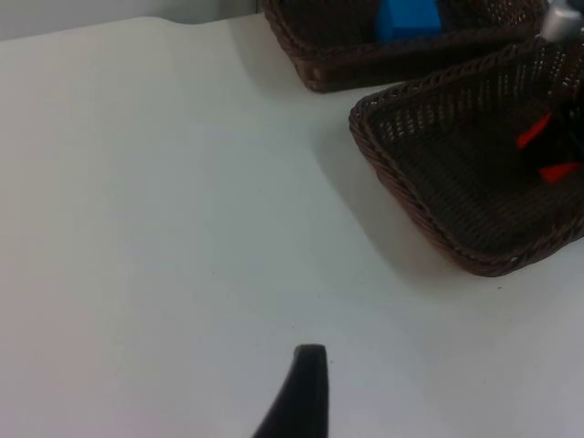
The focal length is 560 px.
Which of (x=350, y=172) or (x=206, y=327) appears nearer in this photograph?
(x=206, y=327)

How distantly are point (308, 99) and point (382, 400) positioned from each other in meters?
0.308

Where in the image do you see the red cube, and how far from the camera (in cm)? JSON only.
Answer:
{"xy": [533, 133], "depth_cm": 48.9}

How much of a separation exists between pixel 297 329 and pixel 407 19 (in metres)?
0.323

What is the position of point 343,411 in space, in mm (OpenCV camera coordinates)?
(34, 131, 402)

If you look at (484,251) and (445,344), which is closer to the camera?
(445,344)

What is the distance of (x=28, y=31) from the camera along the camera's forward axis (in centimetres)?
58.3

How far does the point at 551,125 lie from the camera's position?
1.537 feet

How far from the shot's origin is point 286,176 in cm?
51.5

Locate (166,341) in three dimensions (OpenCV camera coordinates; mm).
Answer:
(-97, 84, 420)

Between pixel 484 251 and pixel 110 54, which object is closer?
pixel 484 251

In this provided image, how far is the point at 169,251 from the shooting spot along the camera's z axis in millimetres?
462

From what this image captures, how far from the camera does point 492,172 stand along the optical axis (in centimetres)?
51.9

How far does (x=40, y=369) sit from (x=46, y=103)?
0.266 metres

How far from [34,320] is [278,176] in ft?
0.766

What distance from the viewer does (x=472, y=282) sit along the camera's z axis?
47.1 cm

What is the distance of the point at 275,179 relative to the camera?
20.20 inches

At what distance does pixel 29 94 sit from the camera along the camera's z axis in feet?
1.787
